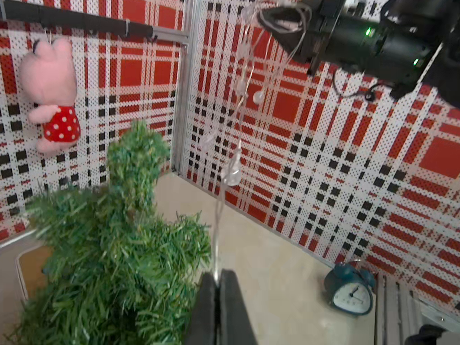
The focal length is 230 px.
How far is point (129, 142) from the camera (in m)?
0.183
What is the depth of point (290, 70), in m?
0.630
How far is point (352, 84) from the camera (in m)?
0.559
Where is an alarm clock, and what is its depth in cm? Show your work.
Pixel: (348, 283)
Endpoints: (342, 310), (357, 269)
Apparent size = √((357 − 342)² + (310 − 269)²) = 44 px
Real size ≈ 9.0 cm
Distance from the camera = focal length × real size ÷ apparent size = 230 × 9.0 ÷ 44 = 47.0 cm
